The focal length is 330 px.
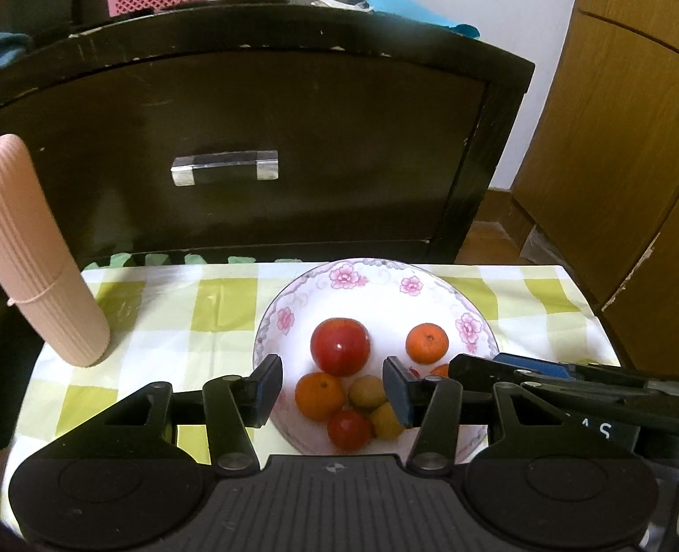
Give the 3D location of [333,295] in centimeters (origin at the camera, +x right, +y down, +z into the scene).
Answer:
(-0.5, 1.6, 27.9)

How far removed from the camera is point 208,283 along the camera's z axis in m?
0.290

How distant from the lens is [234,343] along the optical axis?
25.4 centimetres

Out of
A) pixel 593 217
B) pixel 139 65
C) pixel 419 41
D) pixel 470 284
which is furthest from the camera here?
pixel 593 217

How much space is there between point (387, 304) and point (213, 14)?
0.901 ft

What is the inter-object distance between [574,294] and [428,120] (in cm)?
26.0

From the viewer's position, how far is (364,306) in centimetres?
28.3

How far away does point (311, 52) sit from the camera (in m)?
0.210

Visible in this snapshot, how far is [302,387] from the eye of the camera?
0.206 meters

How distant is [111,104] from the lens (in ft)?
0.640

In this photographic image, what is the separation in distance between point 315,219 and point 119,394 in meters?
0.246

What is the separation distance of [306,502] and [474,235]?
94.3cm

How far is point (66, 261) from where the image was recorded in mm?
170

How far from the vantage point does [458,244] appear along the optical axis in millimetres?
399

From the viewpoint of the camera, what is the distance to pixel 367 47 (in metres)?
0.213

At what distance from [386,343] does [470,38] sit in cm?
27.1

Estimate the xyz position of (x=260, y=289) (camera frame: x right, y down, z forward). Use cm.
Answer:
(-7.1, 1.2, 29.2)

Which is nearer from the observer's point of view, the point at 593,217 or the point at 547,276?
the point at 547,276

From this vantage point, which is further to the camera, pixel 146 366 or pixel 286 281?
pixel 286 281

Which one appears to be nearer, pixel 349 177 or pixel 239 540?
pixel 239 540

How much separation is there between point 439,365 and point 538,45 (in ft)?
2.676

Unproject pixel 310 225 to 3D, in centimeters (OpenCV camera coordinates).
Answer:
(-2.9, -5.2, 33.9)

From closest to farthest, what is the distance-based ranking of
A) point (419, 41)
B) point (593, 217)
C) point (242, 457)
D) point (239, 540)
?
point (239, 540), point (242, 457), point (419, 41), point (593, 217)
